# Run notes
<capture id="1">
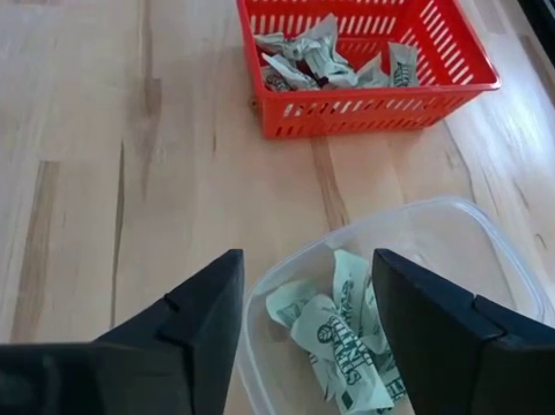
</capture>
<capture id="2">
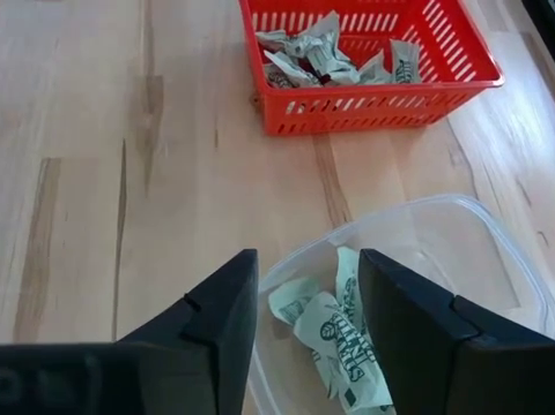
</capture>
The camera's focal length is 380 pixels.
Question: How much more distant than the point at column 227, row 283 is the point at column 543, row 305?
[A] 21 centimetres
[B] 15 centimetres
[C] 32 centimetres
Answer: B

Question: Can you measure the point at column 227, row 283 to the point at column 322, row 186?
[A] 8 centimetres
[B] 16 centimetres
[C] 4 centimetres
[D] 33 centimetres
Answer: B

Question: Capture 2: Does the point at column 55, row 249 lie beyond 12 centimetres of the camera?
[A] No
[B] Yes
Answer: B

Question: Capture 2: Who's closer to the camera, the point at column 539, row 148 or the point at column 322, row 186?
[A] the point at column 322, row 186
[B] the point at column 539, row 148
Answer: A

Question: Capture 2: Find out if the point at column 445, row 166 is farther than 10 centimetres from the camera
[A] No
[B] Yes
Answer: B

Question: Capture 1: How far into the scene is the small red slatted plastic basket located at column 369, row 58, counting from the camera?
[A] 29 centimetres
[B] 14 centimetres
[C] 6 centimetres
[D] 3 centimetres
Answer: A

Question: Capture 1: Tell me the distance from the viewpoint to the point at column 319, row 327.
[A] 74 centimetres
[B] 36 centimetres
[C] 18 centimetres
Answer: C

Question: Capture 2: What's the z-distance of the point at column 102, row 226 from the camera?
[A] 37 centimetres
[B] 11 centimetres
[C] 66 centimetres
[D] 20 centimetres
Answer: D

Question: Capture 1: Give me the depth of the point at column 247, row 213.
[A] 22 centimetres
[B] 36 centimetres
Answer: A

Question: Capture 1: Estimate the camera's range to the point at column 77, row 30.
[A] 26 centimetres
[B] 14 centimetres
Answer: A

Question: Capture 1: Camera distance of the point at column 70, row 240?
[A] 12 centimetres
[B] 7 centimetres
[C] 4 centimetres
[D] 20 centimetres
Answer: D

